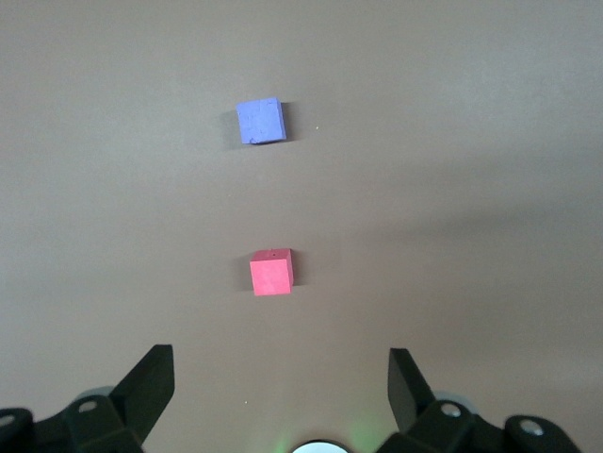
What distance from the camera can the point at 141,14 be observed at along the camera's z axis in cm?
56.2

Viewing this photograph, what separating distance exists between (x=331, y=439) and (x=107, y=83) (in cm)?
76.2

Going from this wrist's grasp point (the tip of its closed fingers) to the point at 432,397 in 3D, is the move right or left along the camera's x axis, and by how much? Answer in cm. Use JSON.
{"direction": "right", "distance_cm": 5.2}

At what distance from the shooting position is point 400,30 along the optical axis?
55.2cm

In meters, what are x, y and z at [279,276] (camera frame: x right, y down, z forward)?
(-0.040, 0.074, 0.588)

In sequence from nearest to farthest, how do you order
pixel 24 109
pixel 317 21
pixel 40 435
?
pixel 40 435, pixel 317 21, pixel 24 109

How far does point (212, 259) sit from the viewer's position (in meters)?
0.646

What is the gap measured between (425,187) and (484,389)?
0.401 m

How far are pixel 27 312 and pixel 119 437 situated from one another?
0.774 m

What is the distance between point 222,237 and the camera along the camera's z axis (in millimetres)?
637

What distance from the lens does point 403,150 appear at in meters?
0.591

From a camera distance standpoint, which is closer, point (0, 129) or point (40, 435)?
point (40, 435)

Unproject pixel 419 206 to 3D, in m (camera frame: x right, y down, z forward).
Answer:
(0.193, -0.041, 0.610)

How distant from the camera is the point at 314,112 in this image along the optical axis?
0.584 m

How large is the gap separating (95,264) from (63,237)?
7.3 centimetres

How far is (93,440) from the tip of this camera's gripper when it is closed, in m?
0.087

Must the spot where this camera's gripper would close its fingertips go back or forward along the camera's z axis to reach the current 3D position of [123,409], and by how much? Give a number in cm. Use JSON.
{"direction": "back", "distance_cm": 5.1}

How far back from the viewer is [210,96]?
23.03 inches

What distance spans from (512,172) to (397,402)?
1.861 ft

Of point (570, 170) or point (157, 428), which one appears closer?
point (570, 170)

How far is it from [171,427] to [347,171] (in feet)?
2.005

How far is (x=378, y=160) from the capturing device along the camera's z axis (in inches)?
23.48

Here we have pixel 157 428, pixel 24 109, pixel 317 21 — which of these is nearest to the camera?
pixel 317 21

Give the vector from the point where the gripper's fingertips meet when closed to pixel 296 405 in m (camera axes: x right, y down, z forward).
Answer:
(-0.005, 0.277, 0.542)

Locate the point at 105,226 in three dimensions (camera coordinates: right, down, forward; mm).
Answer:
(-352, -6, 642)

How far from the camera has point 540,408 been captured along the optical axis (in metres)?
0.683
